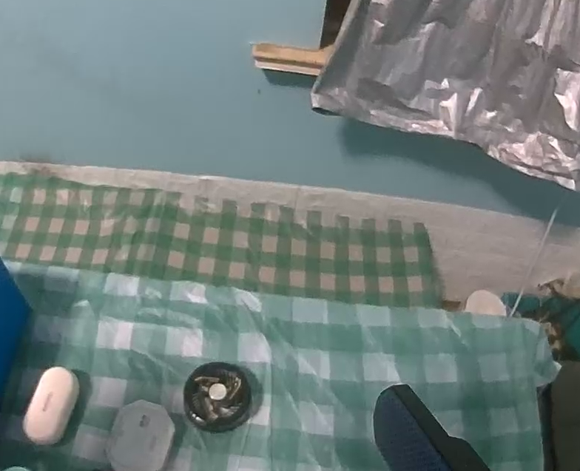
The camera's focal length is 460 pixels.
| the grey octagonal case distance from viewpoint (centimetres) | 34 |
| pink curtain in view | N. |
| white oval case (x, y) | 49,404 |
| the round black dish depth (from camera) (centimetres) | 36 |
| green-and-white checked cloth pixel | 353,374 |
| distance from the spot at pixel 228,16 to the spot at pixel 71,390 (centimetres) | 59 |
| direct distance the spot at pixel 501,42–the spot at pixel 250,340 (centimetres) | 59 |
